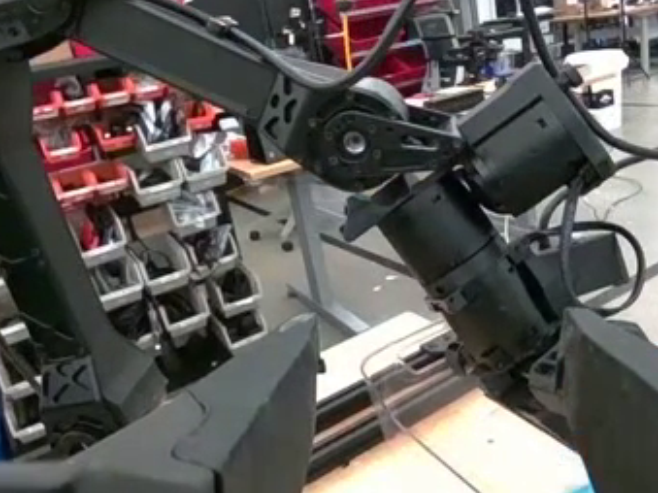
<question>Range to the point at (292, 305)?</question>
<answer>Roughly 273.4 centimetres from the viewpoint.</answer>
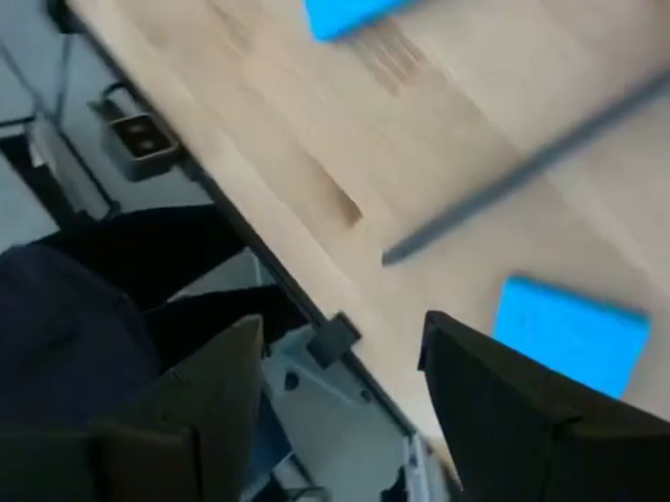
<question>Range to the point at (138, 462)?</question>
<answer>Roughly 4.1 centimetres from the viewpoint.</answer>
